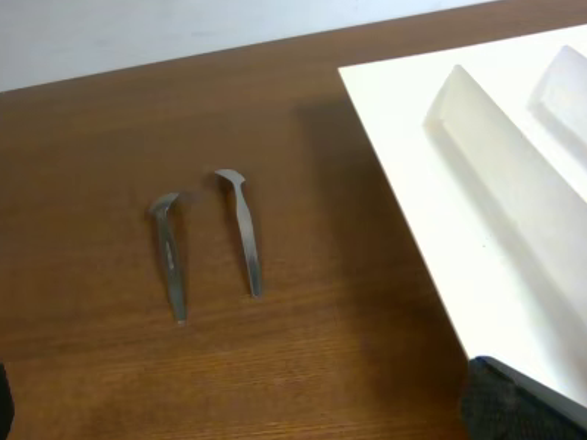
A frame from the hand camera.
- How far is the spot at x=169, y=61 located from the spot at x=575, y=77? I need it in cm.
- 42.3 cm
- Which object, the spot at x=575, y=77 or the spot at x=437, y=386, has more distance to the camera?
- The spot at x=575, y=77
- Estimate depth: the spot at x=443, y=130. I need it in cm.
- 40.6 cm
